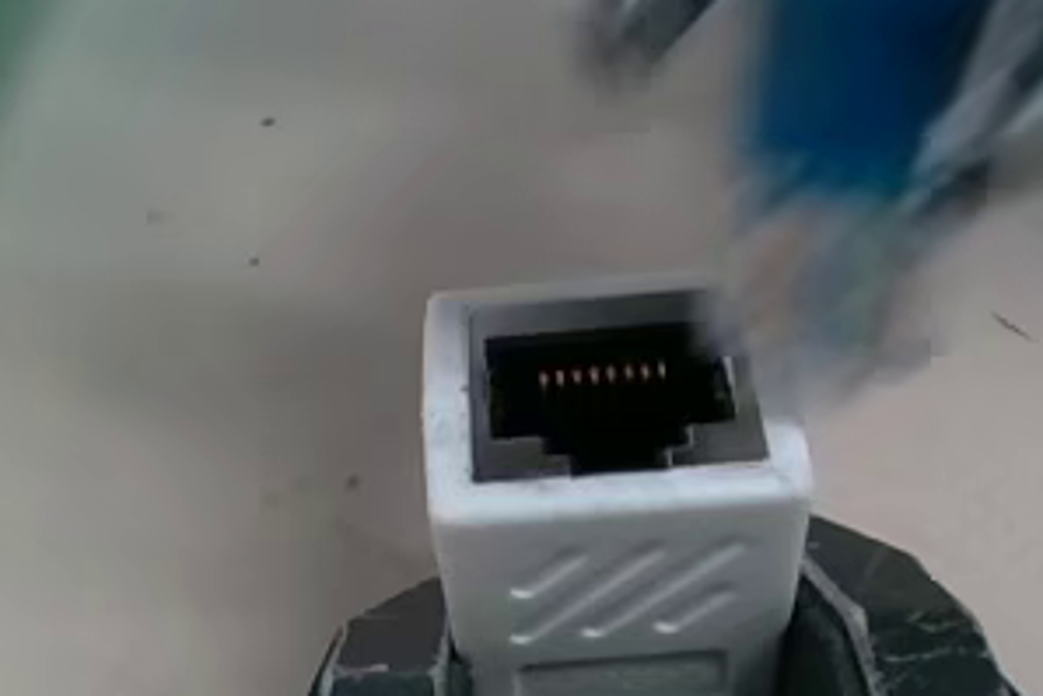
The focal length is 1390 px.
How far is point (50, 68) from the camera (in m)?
0.15
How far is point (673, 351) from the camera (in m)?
0.08
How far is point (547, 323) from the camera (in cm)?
8.4
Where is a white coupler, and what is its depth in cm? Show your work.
Pixel: (614, 543)
Endpoints: (438, 560), (801, 532)
Apparent span = sqrt((801 - 438)^2 + (560 - 532)^2) = 364 px
Physical span: about 2.0 cm
Distance = focal length * physical span / apparent span = 1390 * 2.0 / 364 = 7.6 cm
